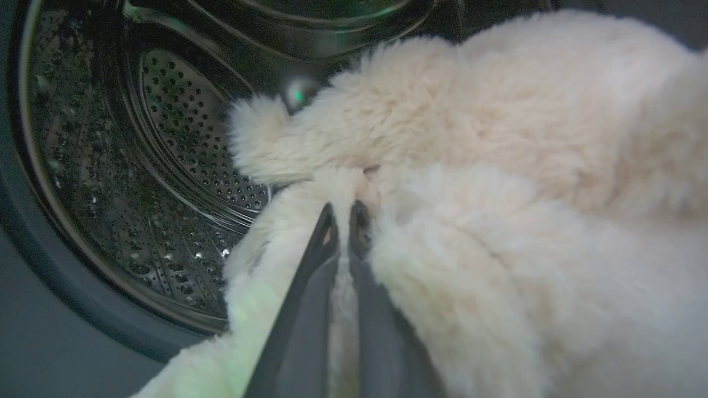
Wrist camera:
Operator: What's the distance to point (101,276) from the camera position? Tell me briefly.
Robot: About 16.4 cm.
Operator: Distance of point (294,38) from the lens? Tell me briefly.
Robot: About 37.0 cm.
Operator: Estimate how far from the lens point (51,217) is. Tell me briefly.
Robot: Approximately 13.8 cm.
